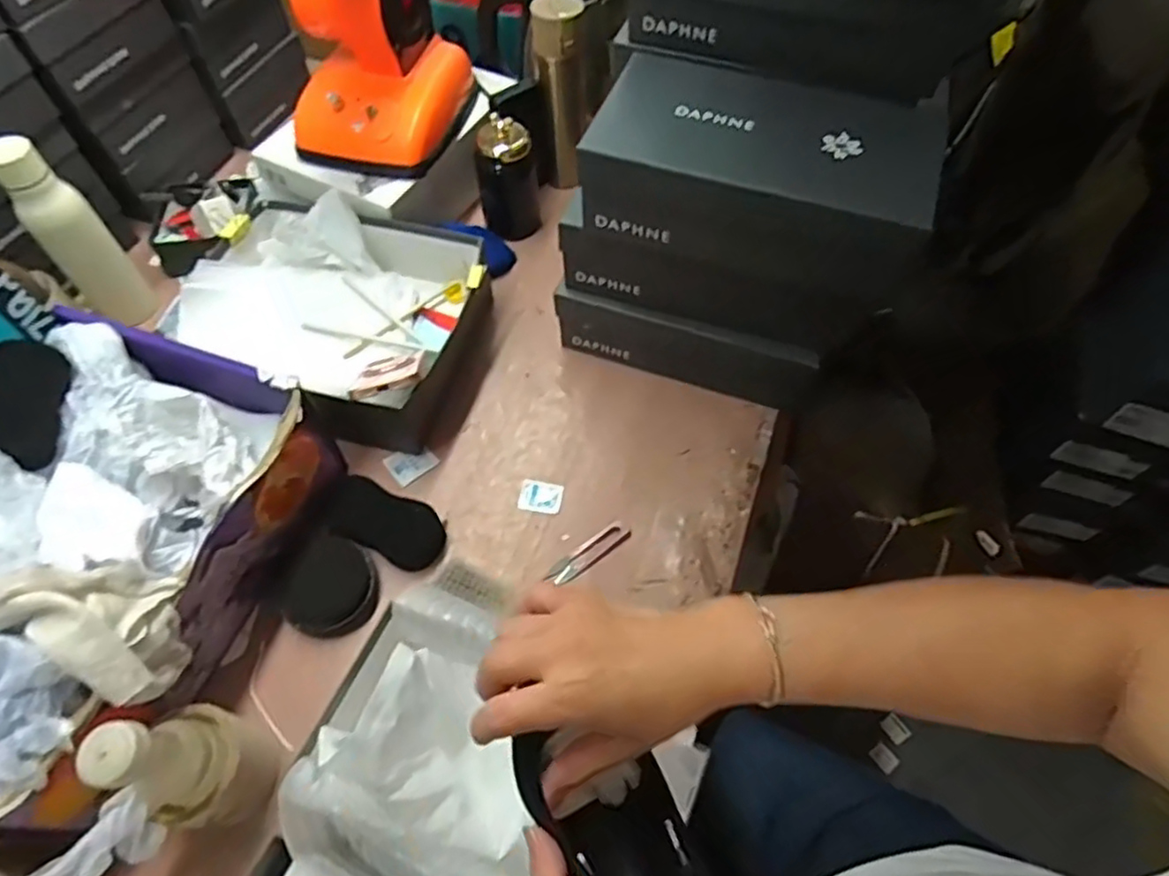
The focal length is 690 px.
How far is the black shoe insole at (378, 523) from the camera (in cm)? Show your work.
Opposite edges: (331, 500), (444, 550)
Real size ≈ 12.8 cm
Size in pixels = √((444 - 331)² + (550 - 500)²) = 124 px
Distance from the camera = focal length · real size / size in pixels = 690 · 12.8 / 124 = 71.2 cm
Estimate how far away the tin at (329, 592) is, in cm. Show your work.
Opposite edges: (327, 533), (327, 639)
Real size ≈ 10.4 cm
Size in pixels = 639 - 533 = 106 px
Distance from the camera = focal length · real size / size in pixels = 690 · 10.4 / 106 = 67.7 cm
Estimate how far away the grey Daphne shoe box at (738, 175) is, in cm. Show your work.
Opposite edges: (579, 143), (934, 210)
Real size ≈ 33.5 cm
Size in pixels = √((934 - 579)² + (210 - 143)²) = 361 px
Distance from the camera = focal length · real size / size in pixels = 690 · 33.5 / 361 = 64.0 cm
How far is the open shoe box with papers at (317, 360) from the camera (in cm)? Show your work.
Opposite edges: (185, 277), (444, 403)
Real size ≈ 33.6 cm
Size in pixels = √((444 - 185)² + (403 - 277)²) = 288 px
Distance from the camera = focal length · real size / size in pixels = 690 · 33.6 / 288 = 80.5 cm
